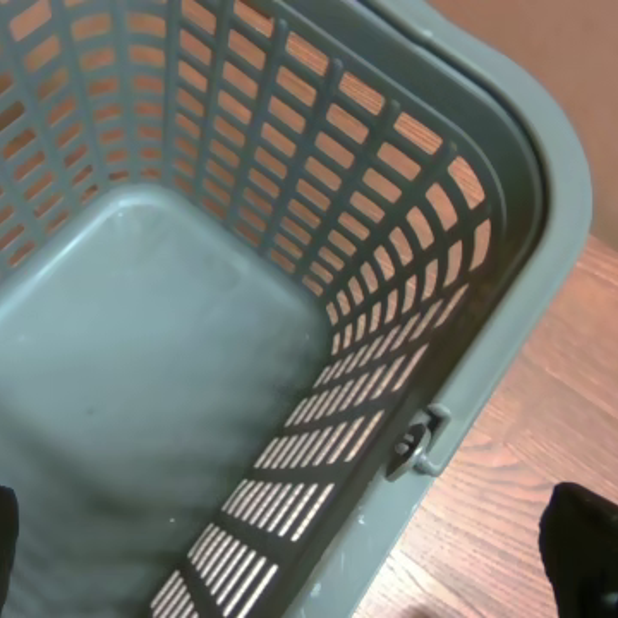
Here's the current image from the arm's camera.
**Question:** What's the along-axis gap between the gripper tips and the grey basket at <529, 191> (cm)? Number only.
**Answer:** 15.8

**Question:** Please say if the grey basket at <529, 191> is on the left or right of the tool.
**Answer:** right

